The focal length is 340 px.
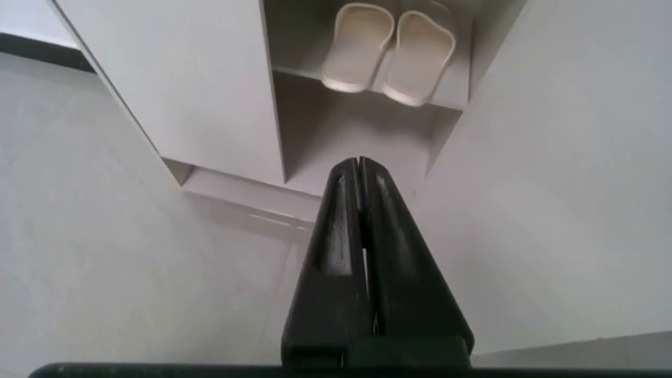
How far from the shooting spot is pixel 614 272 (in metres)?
0.444

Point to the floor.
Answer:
[105, 242]

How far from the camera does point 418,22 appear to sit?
0.501 metres

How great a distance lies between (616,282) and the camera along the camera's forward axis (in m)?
0.465

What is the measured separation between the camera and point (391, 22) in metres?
0.499
